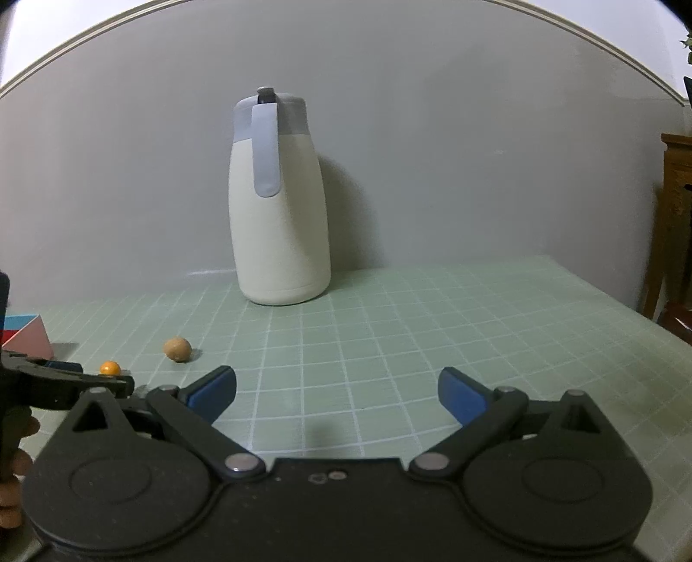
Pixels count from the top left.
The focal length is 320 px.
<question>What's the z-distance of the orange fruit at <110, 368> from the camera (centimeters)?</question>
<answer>It's roughly 25.4 cm from the lens.</answer>
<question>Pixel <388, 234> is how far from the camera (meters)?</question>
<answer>About 0.528 m.</answer>
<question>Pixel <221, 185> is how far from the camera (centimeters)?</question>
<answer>Depth: 48.1 cm.</answer>
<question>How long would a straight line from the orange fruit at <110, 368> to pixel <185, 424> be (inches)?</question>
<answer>roughly 10.5 in</answer>
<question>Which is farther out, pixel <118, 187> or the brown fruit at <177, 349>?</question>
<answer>Pixel <118, 187> is the farther one.</answer>
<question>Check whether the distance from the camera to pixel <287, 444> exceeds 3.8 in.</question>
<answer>yes</answer>
